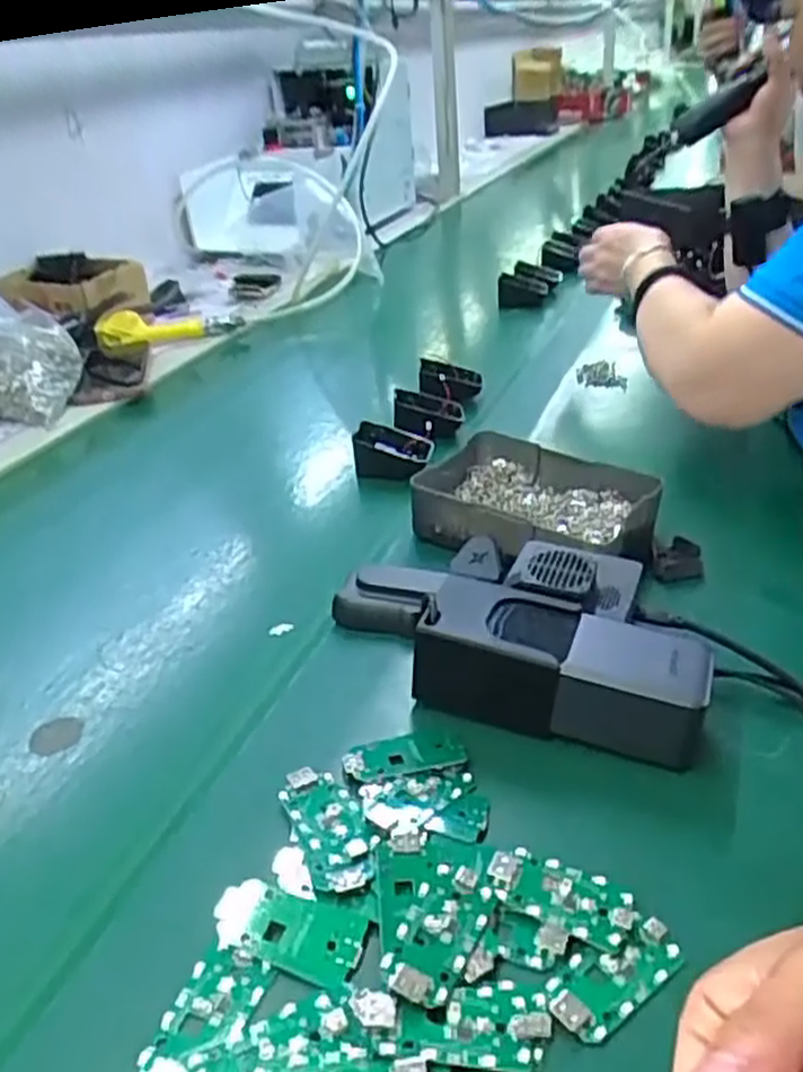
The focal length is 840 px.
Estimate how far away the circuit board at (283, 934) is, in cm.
36.0
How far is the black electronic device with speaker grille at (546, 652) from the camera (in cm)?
51.2
